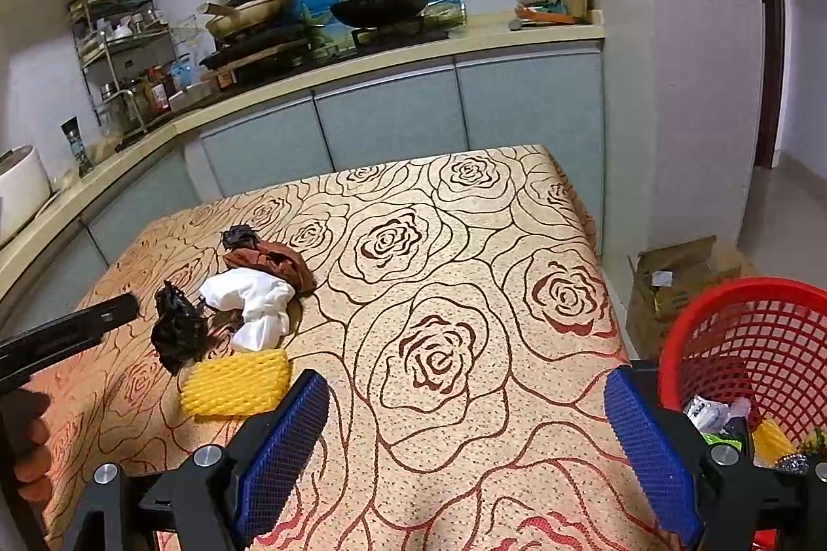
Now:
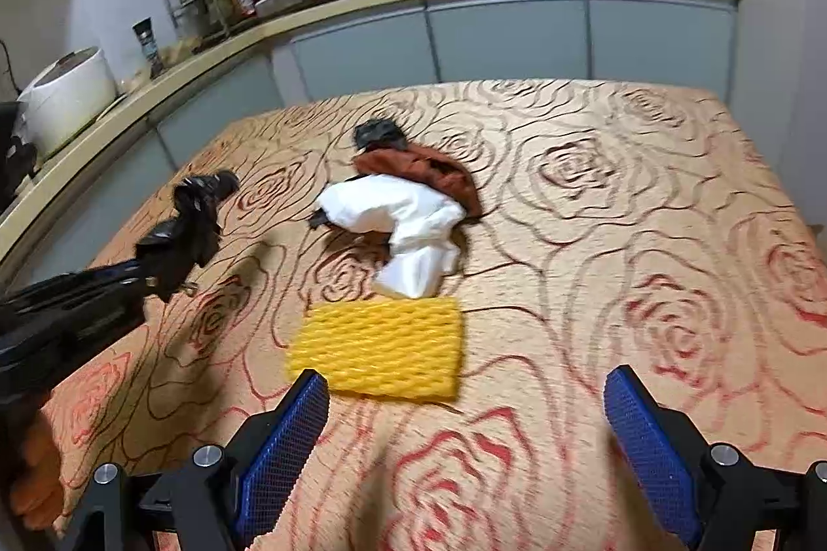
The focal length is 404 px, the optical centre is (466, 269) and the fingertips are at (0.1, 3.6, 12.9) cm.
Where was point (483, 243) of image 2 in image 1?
[312, 309]
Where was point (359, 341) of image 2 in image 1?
[222, 382]
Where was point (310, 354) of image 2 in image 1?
[194, 392]
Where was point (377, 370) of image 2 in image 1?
[231, 398]
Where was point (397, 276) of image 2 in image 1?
[246, 338]
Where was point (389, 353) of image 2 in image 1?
[239, 387]
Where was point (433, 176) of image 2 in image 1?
[270, 265]
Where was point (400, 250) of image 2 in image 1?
[248, 320]
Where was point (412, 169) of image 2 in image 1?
[259, 261]
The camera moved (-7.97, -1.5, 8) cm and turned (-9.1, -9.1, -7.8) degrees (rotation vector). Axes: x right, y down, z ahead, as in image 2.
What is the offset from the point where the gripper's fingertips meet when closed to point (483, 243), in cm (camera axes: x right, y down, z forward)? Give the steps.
Same point in image 1: (312, 309)
Lens distortion: too large to triangulate
Estimated depth ≈ 22.8 cm
Right of the camera = (x - centre x) · depth / focal length = (483 - 466) · 22.8 / 404 = 1.0 cm
Down from the camera = (y - centre y) · depth / focal length = (243 - 269) · 22.8 / 404 = -1.5 cm
Offset = (right, down, depth) - fingertips = (1.0, -1.5, 22.8) - (0.1, 3.6, 12.9) = (0.9, -5.1, 9.9) cm
If I closed now, would that point be between the fingertips? no
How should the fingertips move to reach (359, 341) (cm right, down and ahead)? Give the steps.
Same point in image 1: (222, 382)
Lens distortion: too large to triangulate
Estimated depth ≈ 16.9 cm
Right of the camera ≈ -4.7 cm
Down from the camera ≈ 3.2 cm
Offset = (right, down, depth) - fingertips = (-4.7, 3.2, 16.9) - (0.1, 3.6, 12.9) = (-4.8, -0.4, 4.0) cm
If I closed now, would that point be between the fingertips? no
